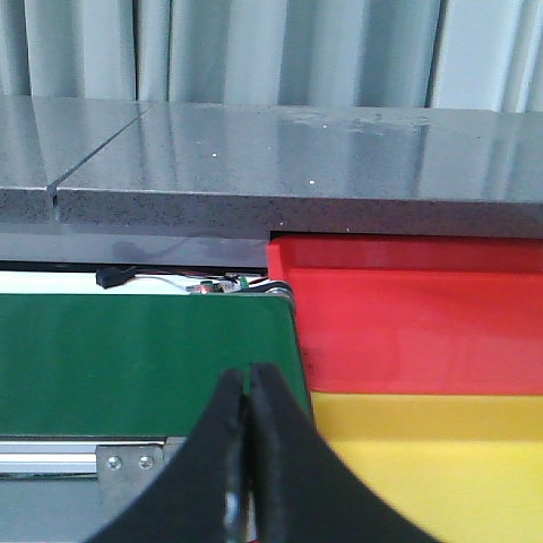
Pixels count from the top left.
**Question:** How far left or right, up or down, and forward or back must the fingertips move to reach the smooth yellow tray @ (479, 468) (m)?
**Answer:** right: 0.144 / down: 0.178 / forward: 0.189

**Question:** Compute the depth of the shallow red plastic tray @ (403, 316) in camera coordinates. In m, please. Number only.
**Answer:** 0.521

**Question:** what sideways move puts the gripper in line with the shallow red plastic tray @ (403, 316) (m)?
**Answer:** right: 0.143

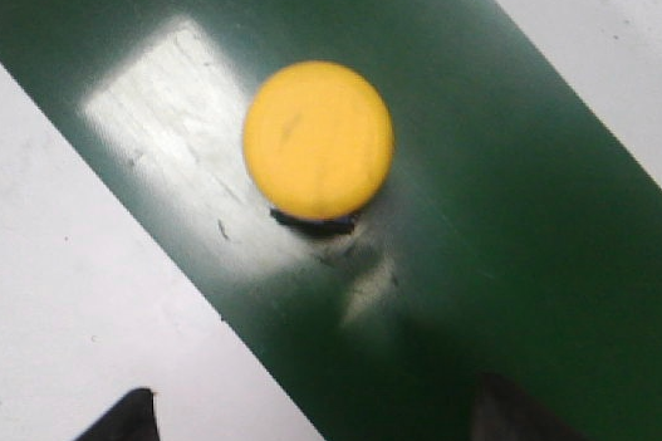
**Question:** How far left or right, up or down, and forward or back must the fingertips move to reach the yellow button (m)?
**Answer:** left: 0.001 / up: 0.048 / forward: 0.062

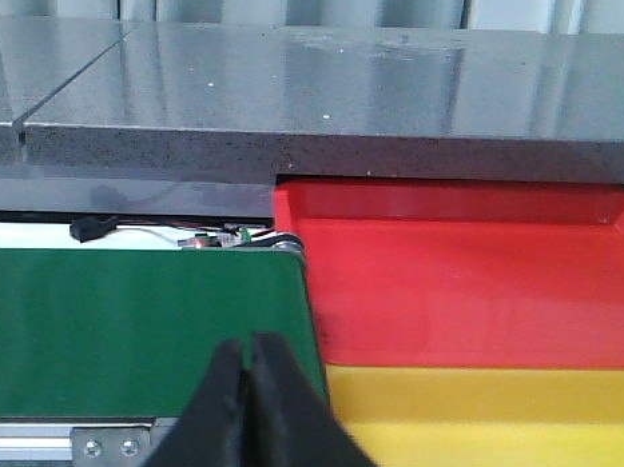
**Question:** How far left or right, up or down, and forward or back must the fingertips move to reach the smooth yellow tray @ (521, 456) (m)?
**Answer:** right: 0.144 / down: 0.177 / forward: 0.187

